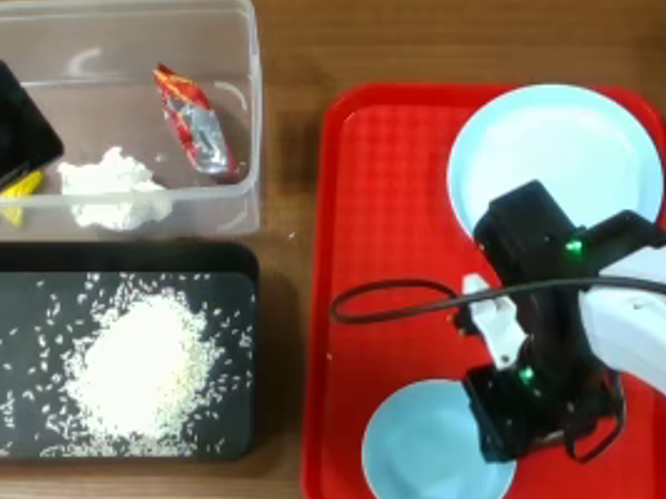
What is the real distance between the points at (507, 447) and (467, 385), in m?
0.057
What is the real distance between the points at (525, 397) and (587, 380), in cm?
5.7
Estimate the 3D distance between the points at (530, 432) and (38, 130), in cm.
37.3
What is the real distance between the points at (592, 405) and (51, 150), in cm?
40.1
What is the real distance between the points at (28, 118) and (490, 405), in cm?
35.1
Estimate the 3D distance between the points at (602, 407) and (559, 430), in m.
0.040
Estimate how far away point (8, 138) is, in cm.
64.9
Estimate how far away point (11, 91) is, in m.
0.674
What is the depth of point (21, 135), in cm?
67.0
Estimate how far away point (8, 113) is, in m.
0.668
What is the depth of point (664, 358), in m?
0.586
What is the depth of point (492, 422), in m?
0.792
